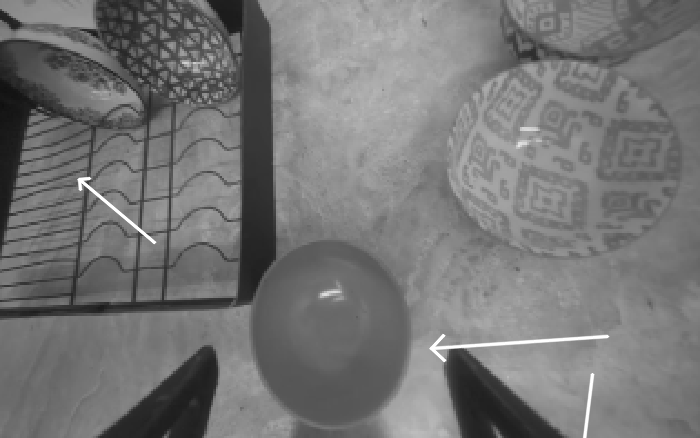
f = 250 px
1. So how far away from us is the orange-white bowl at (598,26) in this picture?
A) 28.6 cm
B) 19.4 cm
B
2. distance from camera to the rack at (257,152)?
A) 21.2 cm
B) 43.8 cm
A
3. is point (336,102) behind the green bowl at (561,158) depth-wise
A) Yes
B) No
A
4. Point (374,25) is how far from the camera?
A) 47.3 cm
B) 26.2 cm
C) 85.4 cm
B
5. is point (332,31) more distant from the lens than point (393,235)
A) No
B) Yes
B
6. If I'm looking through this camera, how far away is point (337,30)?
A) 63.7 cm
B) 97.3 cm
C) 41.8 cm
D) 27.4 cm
D
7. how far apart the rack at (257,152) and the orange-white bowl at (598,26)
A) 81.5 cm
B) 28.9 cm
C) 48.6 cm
B
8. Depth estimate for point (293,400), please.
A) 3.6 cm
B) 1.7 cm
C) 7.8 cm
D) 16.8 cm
D
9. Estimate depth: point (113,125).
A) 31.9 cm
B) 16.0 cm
A
